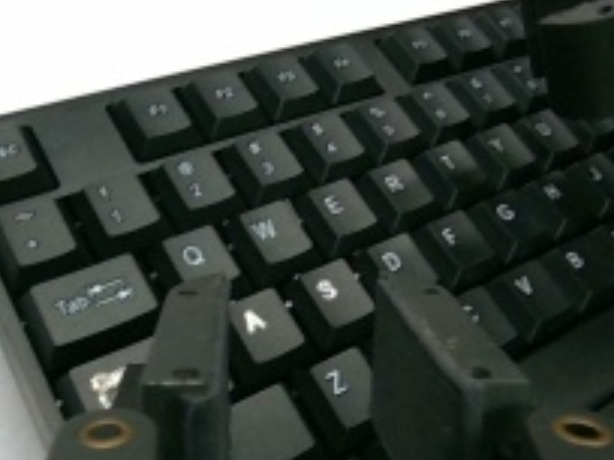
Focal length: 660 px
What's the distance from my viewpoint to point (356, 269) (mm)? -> Maybe 153 mm.
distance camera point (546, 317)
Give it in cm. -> The depth is 15.6 cm.
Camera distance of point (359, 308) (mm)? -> 142 mm from the camera.
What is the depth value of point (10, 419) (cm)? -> It's roughly 12.7 cm from the lens.
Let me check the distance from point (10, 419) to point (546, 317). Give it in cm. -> approx 12.2 cm
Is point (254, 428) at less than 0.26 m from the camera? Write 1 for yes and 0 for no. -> 1
